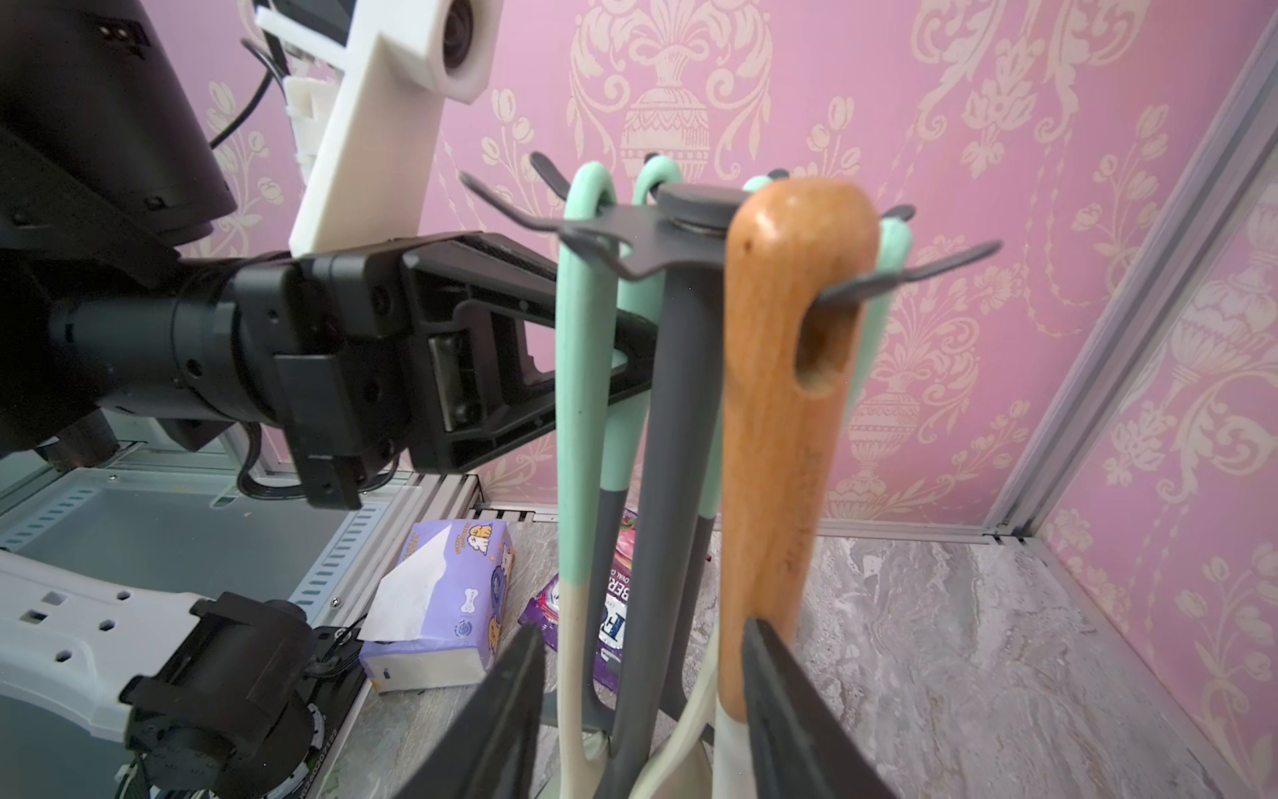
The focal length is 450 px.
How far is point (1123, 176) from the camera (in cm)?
40.1
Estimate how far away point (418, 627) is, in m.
0.378
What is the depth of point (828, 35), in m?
0.360
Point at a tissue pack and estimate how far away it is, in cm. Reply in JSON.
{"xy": [450, 656], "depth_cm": 37.8}
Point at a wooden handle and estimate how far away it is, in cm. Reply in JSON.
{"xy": [805, 228], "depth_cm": 5.6}
